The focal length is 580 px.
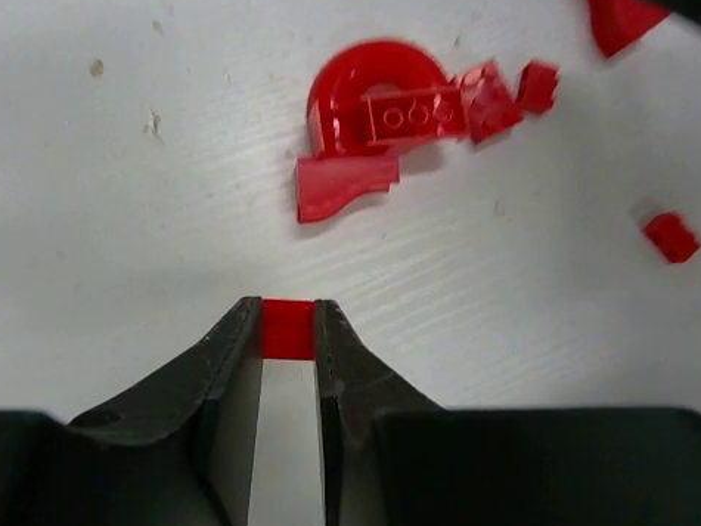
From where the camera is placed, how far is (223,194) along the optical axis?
0.188 metres

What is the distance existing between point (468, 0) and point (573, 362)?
0.132 m

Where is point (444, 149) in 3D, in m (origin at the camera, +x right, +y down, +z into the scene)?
(0.032, -0.039, 0.201)

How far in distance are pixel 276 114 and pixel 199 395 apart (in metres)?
0.129

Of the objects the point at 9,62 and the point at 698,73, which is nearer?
the point at 9,62

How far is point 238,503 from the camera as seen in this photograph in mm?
98

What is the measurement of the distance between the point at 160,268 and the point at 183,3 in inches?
3.54

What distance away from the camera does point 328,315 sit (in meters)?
0.128

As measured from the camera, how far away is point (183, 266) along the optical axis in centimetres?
18.5

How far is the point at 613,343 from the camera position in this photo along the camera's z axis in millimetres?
206

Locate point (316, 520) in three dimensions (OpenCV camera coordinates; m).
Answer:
(-0.011, 0.082, 0.186)

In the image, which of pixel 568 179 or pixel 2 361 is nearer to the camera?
pixel 2 361

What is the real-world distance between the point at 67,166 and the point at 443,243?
127 millimetres

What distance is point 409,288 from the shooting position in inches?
7.71

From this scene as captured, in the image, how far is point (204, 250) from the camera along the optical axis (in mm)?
186

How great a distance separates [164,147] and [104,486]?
6.21 inches

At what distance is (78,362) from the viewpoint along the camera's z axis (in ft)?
0.583

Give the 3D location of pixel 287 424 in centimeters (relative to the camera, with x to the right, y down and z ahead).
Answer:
(-2.1, 5.2, 18.7)

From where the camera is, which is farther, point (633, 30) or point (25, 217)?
point (633, 30)

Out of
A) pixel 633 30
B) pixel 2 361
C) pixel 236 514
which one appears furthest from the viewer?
pixel 633 30

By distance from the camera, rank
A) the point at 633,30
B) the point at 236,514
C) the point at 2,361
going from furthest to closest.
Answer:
the point at 633,30, the point at 2,361, the point at 236,514

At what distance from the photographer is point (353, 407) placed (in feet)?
0.261
